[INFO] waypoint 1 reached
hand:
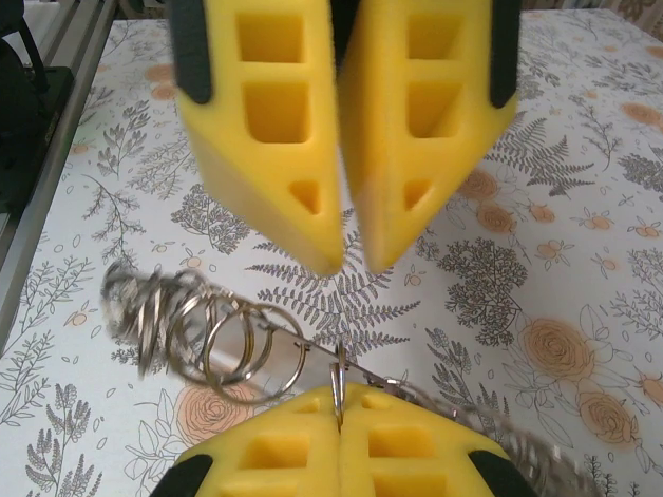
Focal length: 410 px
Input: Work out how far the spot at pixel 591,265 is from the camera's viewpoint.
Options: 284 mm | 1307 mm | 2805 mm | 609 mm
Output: 284 mm
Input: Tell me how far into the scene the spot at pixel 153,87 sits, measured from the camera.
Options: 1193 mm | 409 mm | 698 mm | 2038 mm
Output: 409 mm
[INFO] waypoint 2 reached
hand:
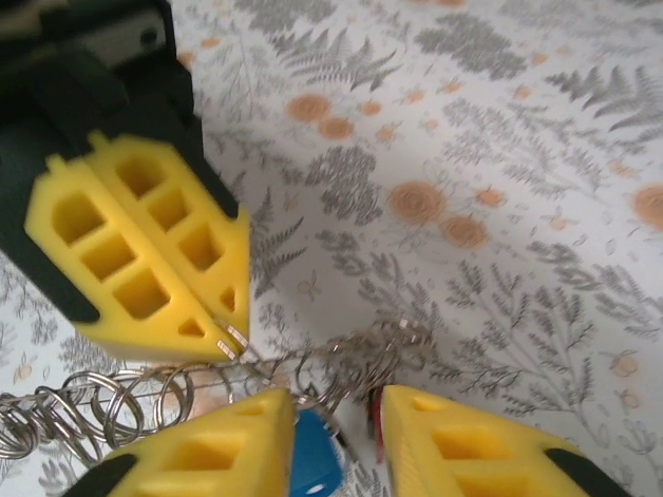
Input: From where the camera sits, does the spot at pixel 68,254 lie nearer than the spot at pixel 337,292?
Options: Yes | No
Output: Yes
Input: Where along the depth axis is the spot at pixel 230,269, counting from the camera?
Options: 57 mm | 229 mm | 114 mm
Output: 114 mm
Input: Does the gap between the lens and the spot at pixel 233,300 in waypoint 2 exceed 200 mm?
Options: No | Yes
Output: No
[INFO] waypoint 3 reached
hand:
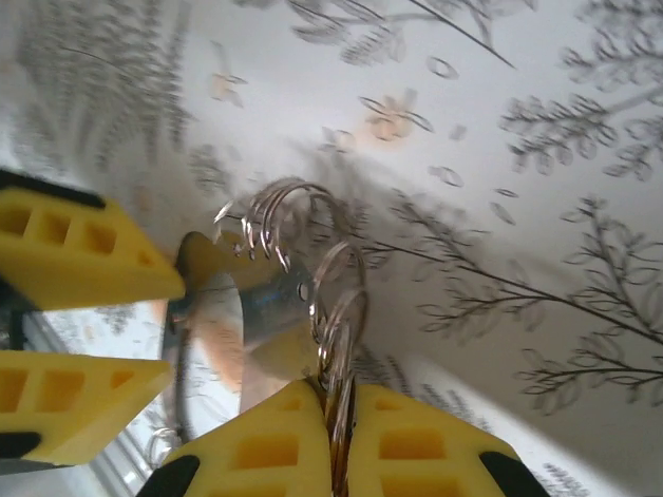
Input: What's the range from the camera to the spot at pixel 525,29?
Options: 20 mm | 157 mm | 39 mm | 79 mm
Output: 79 mm
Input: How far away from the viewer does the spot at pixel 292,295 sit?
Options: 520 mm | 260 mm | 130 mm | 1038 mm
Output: 130 mm
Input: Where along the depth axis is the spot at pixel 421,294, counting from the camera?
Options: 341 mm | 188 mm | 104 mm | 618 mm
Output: 104 mm
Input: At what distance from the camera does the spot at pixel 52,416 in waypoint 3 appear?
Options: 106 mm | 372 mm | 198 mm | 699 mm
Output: 106 mm
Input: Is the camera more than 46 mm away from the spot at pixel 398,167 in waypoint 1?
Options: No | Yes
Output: Yes
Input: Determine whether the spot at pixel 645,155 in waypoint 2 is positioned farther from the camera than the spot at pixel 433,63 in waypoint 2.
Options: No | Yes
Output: No
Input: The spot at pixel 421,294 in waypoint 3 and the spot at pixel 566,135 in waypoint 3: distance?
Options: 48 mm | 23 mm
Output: 48 mm
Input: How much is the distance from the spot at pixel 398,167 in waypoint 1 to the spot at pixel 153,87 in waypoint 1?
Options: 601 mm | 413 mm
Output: 413 mm
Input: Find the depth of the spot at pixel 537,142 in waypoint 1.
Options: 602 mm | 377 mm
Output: 377 mm
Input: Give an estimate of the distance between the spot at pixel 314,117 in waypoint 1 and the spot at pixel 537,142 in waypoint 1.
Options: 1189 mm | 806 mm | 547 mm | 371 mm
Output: 371 mm
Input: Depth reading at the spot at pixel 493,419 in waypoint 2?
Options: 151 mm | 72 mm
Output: 72 mm
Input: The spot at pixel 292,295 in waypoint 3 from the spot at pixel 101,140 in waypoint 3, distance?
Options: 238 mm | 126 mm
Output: 126 mm
